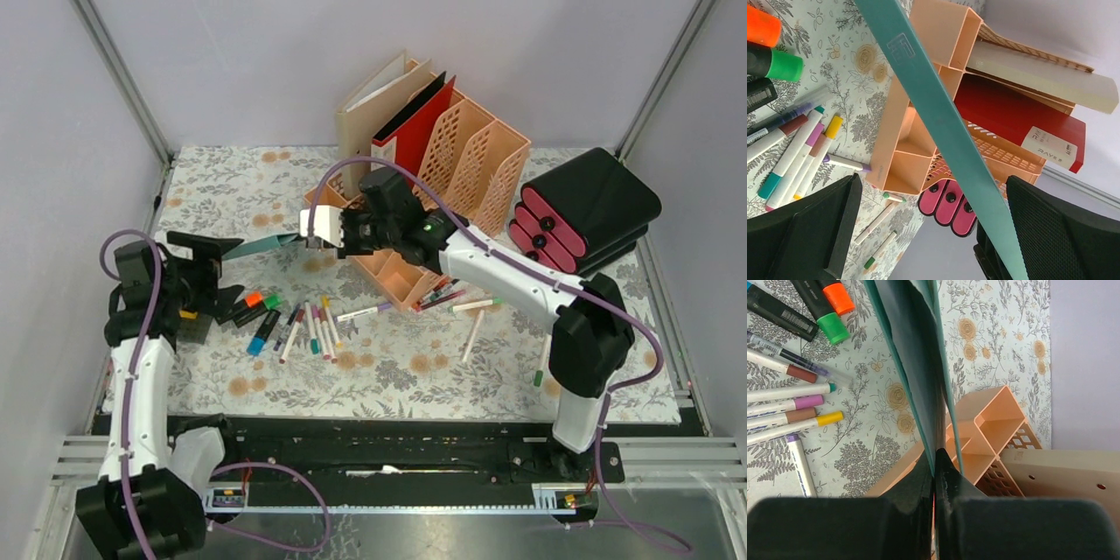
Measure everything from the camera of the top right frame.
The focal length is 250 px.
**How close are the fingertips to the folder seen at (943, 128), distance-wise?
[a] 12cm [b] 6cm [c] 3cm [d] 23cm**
[c] 3cm

